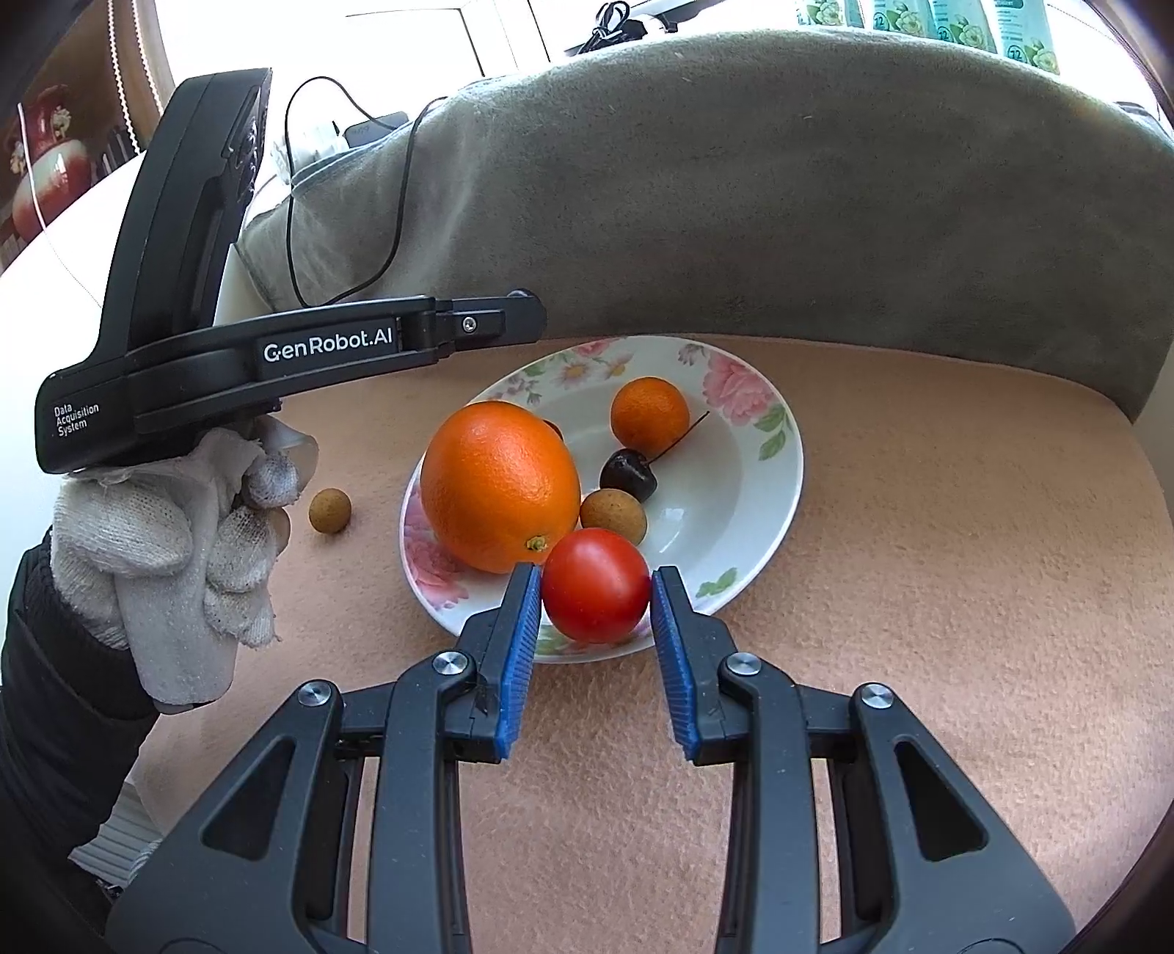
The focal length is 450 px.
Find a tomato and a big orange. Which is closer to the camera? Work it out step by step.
Tomato: at (596, 584), depth ≈ 10.9 cm
Big orange: at (499, 478), depth ≈ 15.8 cm
Comparison: 10.9 < 15.8
Closer to the camera: tomato
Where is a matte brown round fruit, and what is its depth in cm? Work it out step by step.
Pixel: (617, 511)
Endpoints: (582, 502), (646, 524)
Apparent size = √((646 − 582)² + (524 − 502)²) = 68 px
Physical size ≈ 2.7 cm
Distance = focal length × physical size ÷ apparent size = 450 × 2.7 ÷ 68 = 17.9 cm
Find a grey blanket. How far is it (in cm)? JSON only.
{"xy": [853, 187], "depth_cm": 15.3}
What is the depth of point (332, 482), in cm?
28.9
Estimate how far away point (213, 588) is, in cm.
10.3
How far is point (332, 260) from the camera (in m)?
0.310
